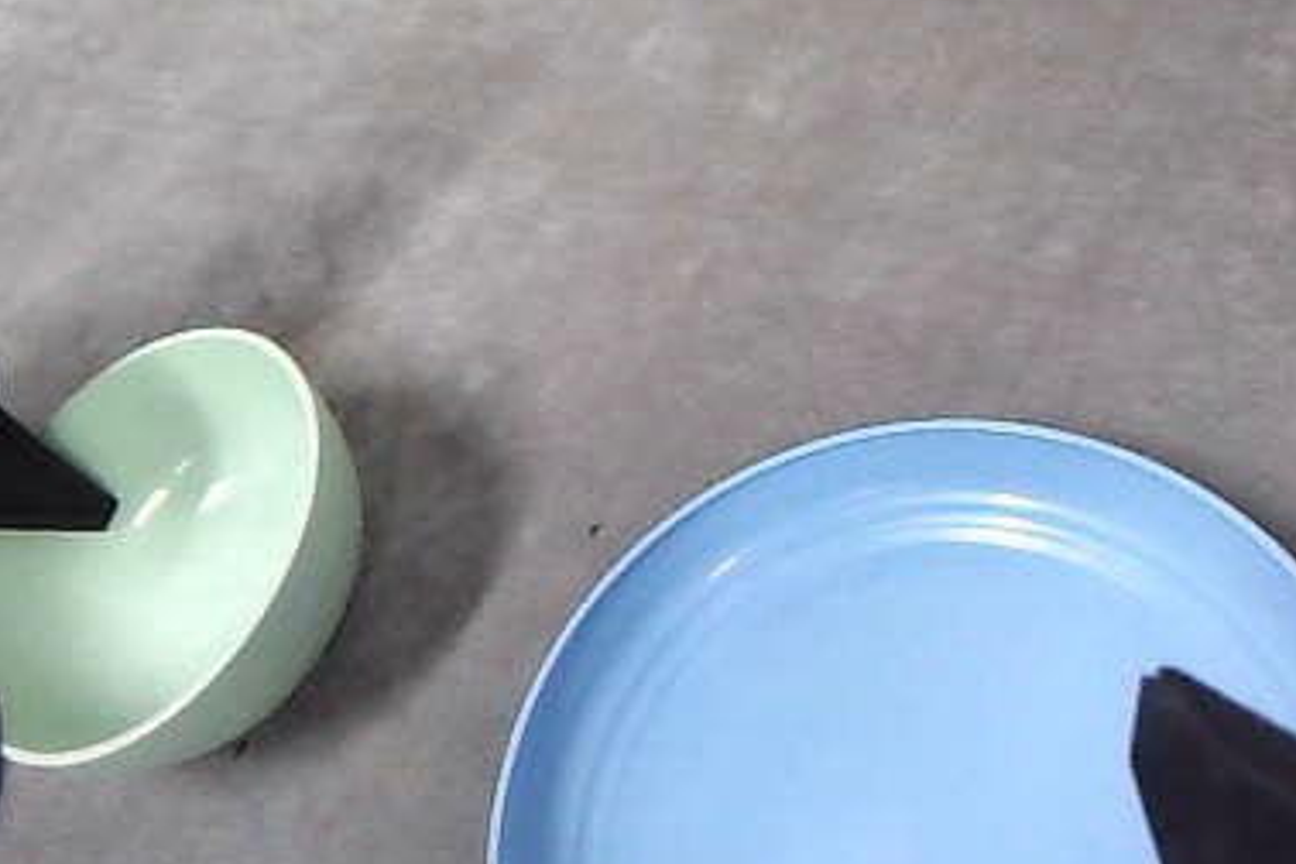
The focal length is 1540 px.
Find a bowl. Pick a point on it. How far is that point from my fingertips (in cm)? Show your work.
Where the fingertips would meet: at (577, 723), depth ≈ 12.3 cm
Bowl: at (183, 529), depth ≈ 49.9 cm
Ahead = object depth - fingertip depth = 49.9 - 12.3 = 37.6 cm
Right of the fingertips ≈ -12.4 cm
Down from the fingertips ≈ 2.8 cm
Total distance = √(ahead² + right² + down²) = √(37.6² + (-12.4)² + 2.8²) = 39.7 cm
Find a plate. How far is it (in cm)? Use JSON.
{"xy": [951, 807], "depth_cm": 35.3}
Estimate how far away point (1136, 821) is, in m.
0.337
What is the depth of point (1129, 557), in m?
0.365
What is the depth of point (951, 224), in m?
0.459
